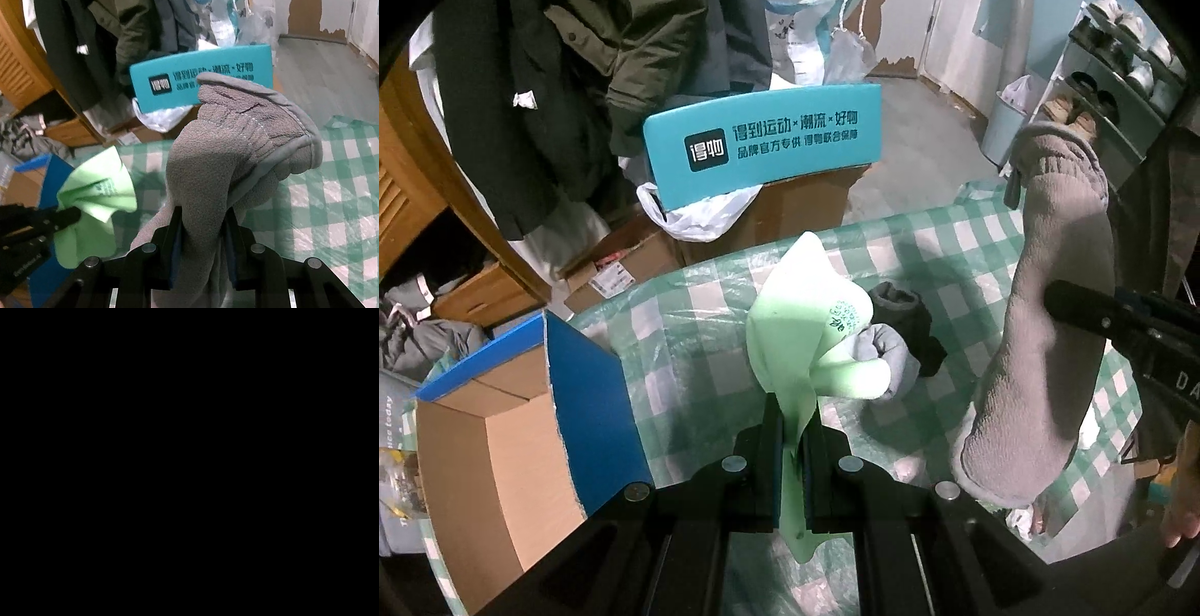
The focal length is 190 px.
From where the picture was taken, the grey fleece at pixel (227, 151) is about 9 cm away.
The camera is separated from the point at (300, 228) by 23 cm.
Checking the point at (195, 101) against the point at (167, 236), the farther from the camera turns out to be the point at (195, 101).
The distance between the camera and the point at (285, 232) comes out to 23 cm.
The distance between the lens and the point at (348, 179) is 23 cm.
